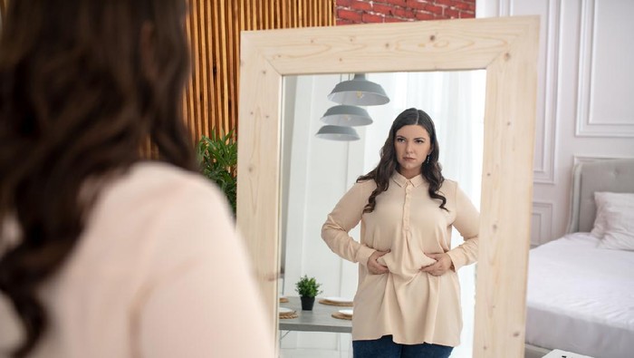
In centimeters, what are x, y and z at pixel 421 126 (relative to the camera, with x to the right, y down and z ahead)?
(35, -17, 203)

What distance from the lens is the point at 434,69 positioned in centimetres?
198

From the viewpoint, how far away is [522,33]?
6.16 ft

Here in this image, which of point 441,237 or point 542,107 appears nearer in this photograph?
point 441,237

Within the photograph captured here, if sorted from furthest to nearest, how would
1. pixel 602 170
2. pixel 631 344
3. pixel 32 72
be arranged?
pixel 602 170 → pixel 631 344 → pixel 32 72

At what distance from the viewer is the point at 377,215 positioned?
205cm

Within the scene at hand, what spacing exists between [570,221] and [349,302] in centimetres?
351

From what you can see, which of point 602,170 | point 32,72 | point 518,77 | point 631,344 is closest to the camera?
point 32,72

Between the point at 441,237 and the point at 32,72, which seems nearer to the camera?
the point at 32,72

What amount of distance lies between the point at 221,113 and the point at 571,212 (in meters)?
3.02

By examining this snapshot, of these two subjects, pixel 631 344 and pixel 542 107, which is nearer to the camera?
pixel 631 344

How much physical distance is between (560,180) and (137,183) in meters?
5.06

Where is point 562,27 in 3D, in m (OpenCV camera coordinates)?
(2.02, -1.24, 5.04)

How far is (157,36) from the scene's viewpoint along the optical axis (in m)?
0.66

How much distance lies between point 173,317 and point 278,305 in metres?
1.69

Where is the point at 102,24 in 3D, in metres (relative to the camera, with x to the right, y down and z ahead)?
(-0.22, -0.16, 0.62)

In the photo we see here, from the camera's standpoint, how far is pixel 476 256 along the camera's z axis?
6.45 ft

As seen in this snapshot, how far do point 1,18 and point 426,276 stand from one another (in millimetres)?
2304

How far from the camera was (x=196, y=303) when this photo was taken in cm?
58

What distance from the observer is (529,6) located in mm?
5191

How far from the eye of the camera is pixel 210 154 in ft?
9.96

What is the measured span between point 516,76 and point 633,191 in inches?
134

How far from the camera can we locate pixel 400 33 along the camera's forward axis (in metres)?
2.01
